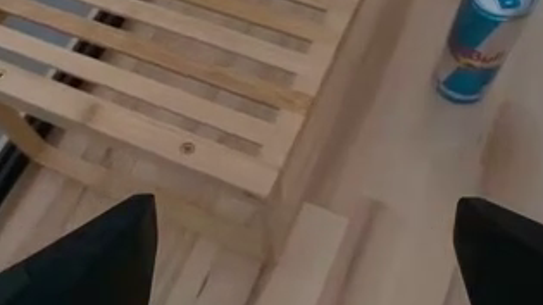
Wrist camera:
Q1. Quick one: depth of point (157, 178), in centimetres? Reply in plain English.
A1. Point (157, 178) appears at a camera distance of 50.9 centimetres.

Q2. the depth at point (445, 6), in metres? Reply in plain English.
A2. The z-distance from the camera to point (445, 6) is 0.579 metres.

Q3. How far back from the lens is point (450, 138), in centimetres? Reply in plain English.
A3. Measured from the camera, point (450, 138) is 51.4 centimetres away.

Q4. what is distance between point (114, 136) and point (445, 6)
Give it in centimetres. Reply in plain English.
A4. Taking depth into account, point (114, 136) and point (445, 6) are 39.5 centimetres apart.

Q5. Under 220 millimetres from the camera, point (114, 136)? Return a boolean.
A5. false

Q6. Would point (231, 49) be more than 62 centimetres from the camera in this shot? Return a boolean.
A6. false

